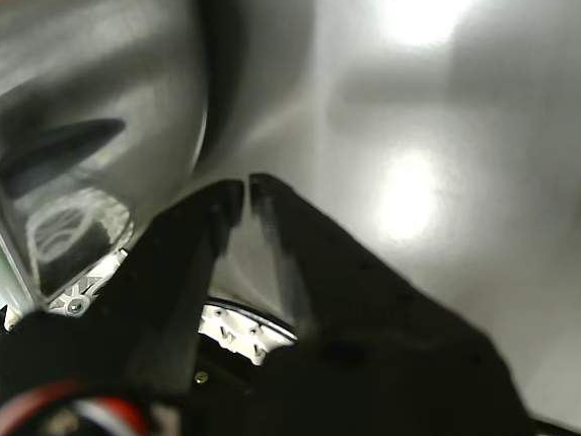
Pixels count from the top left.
The grey table near 445,109 to point 580,365, how far? Use a full sentence. -> distance from the grey table near 445,109 to point 580,365 is roughly 0.119 m
Compute the depth of point 490,107 in camera coordinates. Use a full sentence. -> Relative to the camera, point 490,107 sits at a depth of 0.109 m.
Can you tell how far the grey table near 445,109 is from the camera? Use a full sentence. -> The depth of the grey table near 445,109 is 0.118 m.
